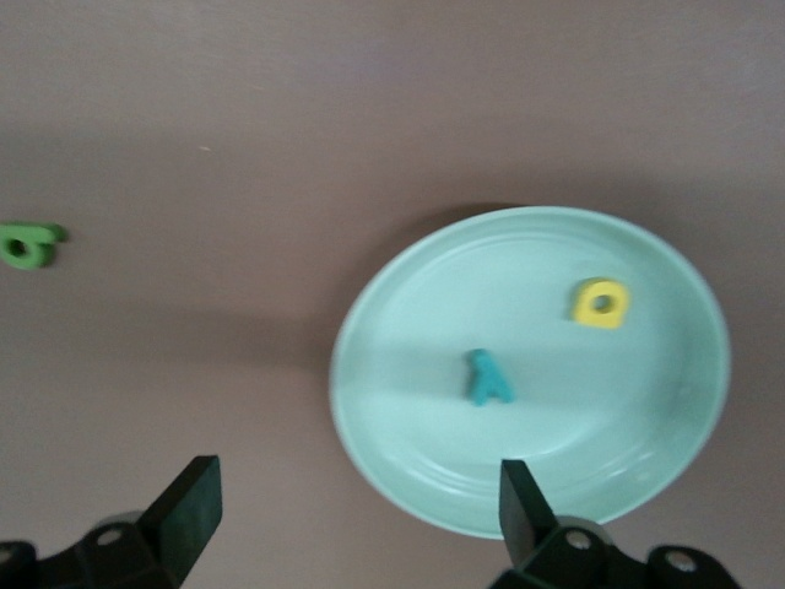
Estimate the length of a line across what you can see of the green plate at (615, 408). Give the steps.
Real size ≈ 19.7 cm
Opposite edges: (331, 397), (727, 341)
Size in pixels = sqrt((727 - 331)^2 + (397 - 341)^2) = 400 px
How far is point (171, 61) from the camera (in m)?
0.218
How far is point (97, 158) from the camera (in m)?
0.237
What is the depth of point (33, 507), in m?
0.331
